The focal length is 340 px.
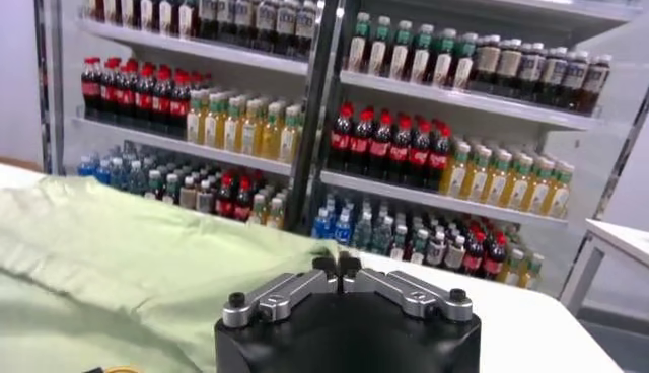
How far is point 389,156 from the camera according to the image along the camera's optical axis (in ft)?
3.92

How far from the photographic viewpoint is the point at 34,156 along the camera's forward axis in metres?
2.06

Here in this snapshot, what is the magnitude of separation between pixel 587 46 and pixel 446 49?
1.988 ft

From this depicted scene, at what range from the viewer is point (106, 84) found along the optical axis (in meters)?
1.23

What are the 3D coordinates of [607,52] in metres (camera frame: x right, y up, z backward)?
(0.961, 0.480, -1.132)

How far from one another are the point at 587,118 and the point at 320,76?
0.89 metres

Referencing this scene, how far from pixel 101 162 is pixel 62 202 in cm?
99.2

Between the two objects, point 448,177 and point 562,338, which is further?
point 448,177

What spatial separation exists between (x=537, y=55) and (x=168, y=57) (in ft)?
4.76

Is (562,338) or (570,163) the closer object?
(562,338)

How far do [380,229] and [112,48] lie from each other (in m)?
1.35

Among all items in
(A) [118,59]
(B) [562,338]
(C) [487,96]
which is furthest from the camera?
(A) [118,59]

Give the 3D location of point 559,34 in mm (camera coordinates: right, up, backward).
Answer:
(884, 600, -1258)

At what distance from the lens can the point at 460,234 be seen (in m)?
1.28

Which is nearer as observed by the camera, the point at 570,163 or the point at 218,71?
the point at 570,163

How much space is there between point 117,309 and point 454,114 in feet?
4.62

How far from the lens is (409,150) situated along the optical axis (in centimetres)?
118.1

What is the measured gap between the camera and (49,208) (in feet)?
1.48

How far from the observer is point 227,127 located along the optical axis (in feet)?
4.01

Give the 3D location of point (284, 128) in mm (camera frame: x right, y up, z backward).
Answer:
(-151, 233, -1210)

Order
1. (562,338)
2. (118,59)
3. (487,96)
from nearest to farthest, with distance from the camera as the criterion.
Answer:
(562,338) → (487,96) → (118,59)

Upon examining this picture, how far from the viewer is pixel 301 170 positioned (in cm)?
113.2

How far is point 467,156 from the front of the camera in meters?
1.18
